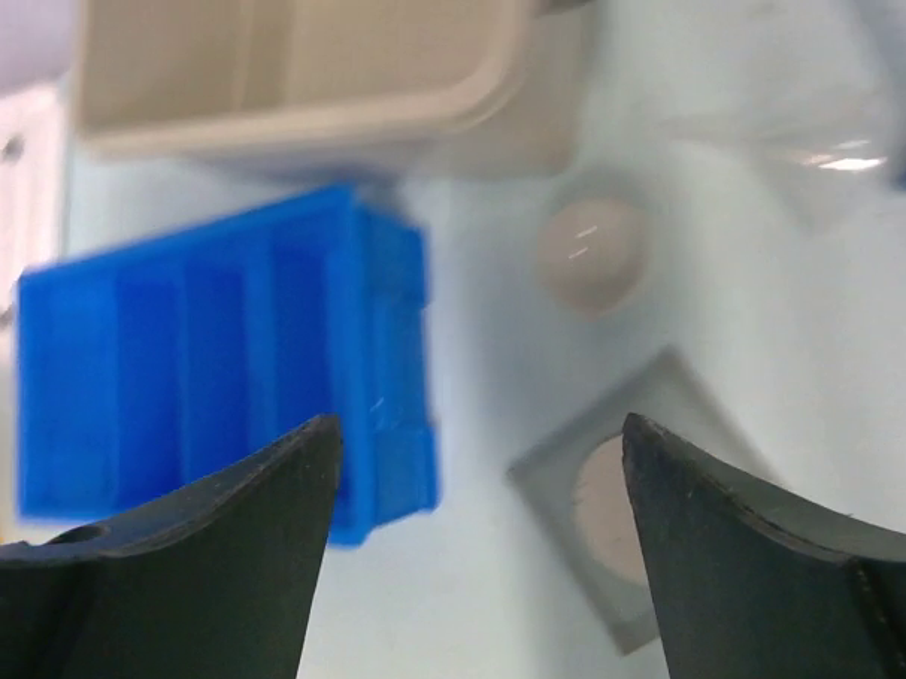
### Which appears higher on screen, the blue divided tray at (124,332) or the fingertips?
the blue divided tray at (124,332)

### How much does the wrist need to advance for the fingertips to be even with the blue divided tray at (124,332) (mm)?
220 millimeters

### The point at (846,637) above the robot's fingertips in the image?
no

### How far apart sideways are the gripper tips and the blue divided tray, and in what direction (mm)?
278 millimeters left

